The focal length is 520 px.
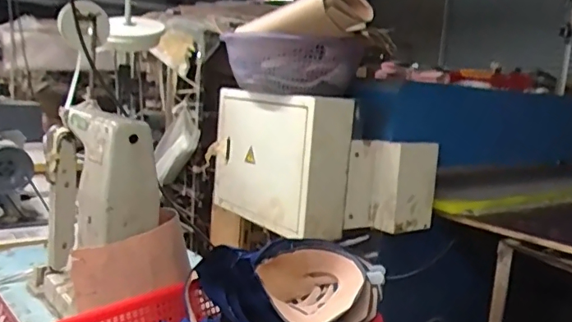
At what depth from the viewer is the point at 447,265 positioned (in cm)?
154.9

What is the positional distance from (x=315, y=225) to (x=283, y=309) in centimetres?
62.6

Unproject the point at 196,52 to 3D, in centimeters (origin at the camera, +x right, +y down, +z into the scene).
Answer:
(-43.4, -52.5, 250.5)

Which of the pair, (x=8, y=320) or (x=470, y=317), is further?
(x=470, y=317)

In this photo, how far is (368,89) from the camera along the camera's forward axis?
1.481 meters

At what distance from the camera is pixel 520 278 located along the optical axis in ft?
6.475

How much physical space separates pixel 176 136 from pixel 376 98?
140.7 centimetres

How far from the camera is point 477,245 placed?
1.555 m

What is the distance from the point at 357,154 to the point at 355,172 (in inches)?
1.93

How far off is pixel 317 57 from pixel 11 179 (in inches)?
36.15

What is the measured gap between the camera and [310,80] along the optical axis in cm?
134.5

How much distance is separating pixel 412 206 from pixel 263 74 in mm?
532

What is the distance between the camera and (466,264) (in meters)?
1.568

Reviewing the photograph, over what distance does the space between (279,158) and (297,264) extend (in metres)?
0.581

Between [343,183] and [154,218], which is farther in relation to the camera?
[343,183]

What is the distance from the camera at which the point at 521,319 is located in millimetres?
2020

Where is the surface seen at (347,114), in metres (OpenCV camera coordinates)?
(0.156, -0.119, 1.327)

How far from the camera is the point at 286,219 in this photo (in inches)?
53.53

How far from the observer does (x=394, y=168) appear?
1358mm

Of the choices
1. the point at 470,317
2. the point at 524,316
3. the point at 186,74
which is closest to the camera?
the point at 470,317

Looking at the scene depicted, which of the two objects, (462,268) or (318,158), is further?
(462,268)

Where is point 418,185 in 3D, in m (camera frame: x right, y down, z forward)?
(0.357, 0.065, 1.398)

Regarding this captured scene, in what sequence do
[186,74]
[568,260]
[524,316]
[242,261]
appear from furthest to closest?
[186,74]
[524,316]
[568,260]
[242,261]
